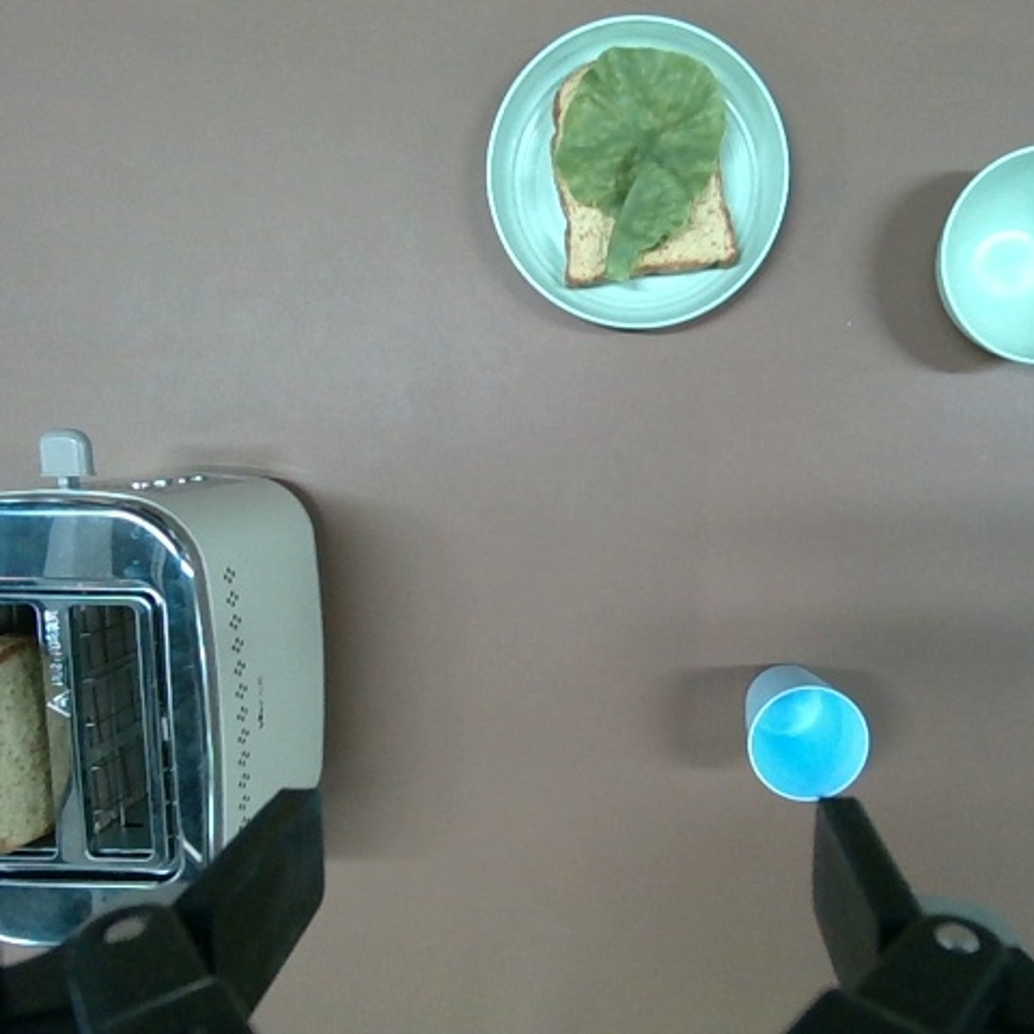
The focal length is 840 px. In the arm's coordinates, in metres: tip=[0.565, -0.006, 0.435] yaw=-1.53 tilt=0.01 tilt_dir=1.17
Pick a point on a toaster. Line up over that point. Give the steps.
Toaster: at (164, 593)
Spot straight below the gripper: (616, 562)
Gap right in the image ≈ -0.229 m
Gap up in the image ≈ 0.010 m (measured in the arm's xy plane; from this camera angle, the point appears below the landing spot)
Image right, in the arm's axes = (cos(yaw), sin(yaw)) = (cos(-1.53), sin(-1.53)) = (0.041, -0.999)
Image up, in the arm's axes = (-sin(yaw), cos(yaw)) = (0.999, 0.041)
Move = gap right · image right + gap up · image up = -0.229 · (0.041, -0.999) + 0.010 · (0.999, 0.041) = (0.001, 0.229) m
Goal = tip + move = (0.565, -0.006) + (0.001, 0.229) = (0.566, 0.223) m
Length of the move = √(0.001² + 0.229²) = 0.229 m
Already lined up (within 0.02 m)? 0.229 ≥ 0.02, so no
